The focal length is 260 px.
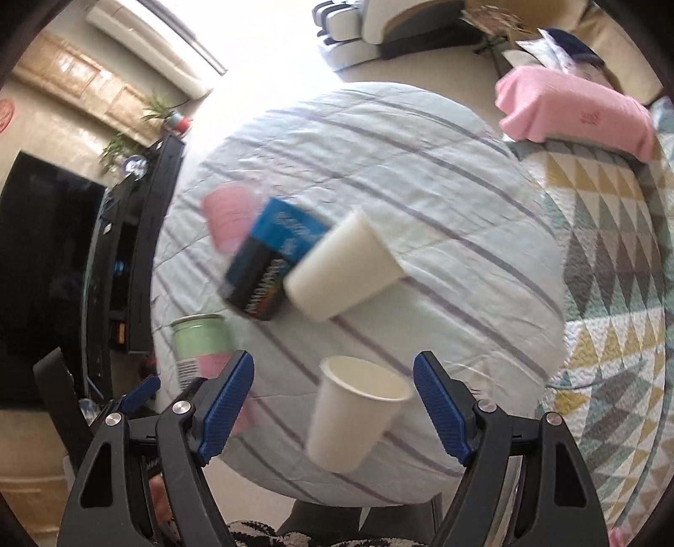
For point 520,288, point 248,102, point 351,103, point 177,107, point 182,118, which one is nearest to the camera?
point 520,288

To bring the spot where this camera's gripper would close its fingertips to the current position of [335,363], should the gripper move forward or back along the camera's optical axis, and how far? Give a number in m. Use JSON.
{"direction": "forward", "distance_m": 0.077}

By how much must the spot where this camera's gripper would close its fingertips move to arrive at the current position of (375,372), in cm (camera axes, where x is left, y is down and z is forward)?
(-3.7, 3.6, 8.6)

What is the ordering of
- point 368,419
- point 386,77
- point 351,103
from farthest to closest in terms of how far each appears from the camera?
point 386,77, point 351,103, point 368,419

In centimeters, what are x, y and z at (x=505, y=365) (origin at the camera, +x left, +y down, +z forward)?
(-15.5, 6.8, 18.7)

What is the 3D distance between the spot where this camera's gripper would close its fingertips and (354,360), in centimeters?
10.2

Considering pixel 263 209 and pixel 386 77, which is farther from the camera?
pixel 386 77

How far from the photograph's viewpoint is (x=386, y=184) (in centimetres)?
25.2

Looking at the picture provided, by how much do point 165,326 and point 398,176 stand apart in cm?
37.9

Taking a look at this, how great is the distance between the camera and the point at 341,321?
24.6 centimetres

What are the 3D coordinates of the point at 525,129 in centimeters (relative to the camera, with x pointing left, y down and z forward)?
(-52.3, -43.2, 45.4)

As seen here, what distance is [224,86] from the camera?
1.668m

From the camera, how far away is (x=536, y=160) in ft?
1.576

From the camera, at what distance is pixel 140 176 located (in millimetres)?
1295

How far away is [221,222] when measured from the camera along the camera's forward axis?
0.256 m

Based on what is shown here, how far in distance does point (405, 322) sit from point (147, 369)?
1.740 meters

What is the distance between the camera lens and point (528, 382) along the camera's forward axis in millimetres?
177

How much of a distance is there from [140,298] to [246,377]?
162.0cm

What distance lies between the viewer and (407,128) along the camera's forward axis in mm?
251

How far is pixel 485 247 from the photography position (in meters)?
0.209

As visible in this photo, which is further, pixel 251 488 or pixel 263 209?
pixel 251 488

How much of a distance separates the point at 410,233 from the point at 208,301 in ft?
0.840

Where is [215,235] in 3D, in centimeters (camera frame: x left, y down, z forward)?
(12.7, -5.7, 26.0)

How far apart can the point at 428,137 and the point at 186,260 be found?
0.359 m

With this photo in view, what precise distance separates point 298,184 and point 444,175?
165 mm

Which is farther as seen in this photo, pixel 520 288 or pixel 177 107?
pixel 177 107

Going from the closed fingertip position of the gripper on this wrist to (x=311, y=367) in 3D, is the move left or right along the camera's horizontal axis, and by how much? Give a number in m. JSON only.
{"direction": "left", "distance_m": 0.022}
